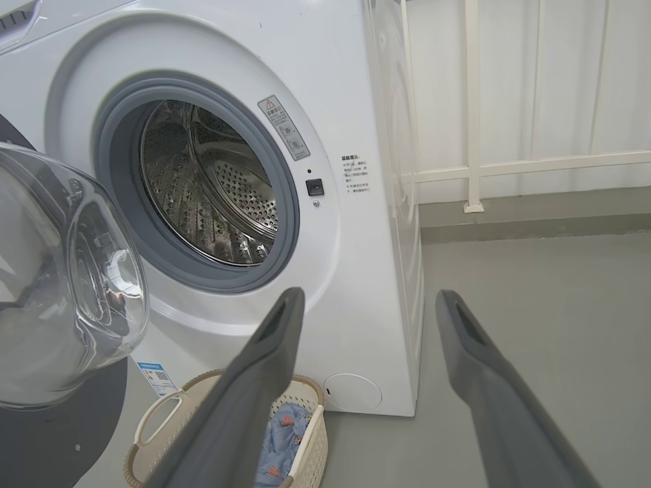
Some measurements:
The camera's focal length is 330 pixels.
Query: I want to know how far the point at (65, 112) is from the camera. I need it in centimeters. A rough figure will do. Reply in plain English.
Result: The point at (65, 112) sits 50 cm from the camera.
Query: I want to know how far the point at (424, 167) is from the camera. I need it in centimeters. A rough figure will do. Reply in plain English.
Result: The point at (424, 167) sits 119 cm from the camera.
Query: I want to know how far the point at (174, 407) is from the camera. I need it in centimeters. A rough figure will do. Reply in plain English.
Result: The point at (174, 407) sits 61 cm from the camera.
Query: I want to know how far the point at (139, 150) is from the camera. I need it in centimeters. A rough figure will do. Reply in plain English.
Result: The point at (139, 150) sits 57 cm from the camera.
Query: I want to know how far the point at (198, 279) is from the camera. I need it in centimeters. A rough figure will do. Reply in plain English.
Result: The point at (198, 279) sits 59 cm from the camera.
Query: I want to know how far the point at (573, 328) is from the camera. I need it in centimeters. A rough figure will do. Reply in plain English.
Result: The point at (573, 328) sits 69 cm from the camera.
